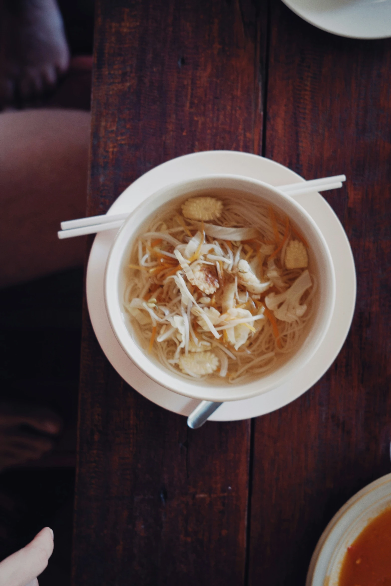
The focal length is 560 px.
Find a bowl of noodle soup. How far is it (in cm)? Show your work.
Position in the image: (220, 287)
Edge pixels: (106, 269), (333, 304)
Size in the image = sqrt((333 - 106)^2 + (304 - 269)^2) = 230 px
Real size: about 17.7 cm
Depth = focal length * real size / size in the image = 560 * 17.7 / 230 = 43.1 cm
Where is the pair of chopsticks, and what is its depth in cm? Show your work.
Position in the image: (118, 219)
Edge pixels: (57, 234), (343, 180)
Size in the image = sqrt((343 - 57)^2 + (234 - 180)^2) = 291 px
Real size: about 22.5 cm
Depth = focal length * real size / size in the image = 560 * 22.5 / 291 = 43.3 cm
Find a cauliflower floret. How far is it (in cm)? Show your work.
Position in the image: (289, 300)
Edge pixels: (275, 316), (309, 276)
Size in the image = sqrt((309 - 275)^2 + (316 - 276)^2) = 52 px
Real size: about 4.1 cm
Depth = focal length * real size / size in the image = 560 * 4.1 / 52 = 44.2 cm
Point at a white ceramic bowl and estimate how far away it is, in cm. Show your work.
Position in the image: (315, 266)
Edge pixels: (104, 284), (334, 292)
Size in the image = sqrt((334 - 104)^2 + (292 - 284)^2) = 230 px
Real size: about 16.4 cm
Depth = focal length * real size / size in the image = 560 * 16.4 / 230 = 39.9 cm
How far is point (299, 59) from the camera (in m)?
0.477
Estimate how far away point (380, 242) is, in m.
0.483
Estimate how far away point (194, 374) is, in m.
0.432
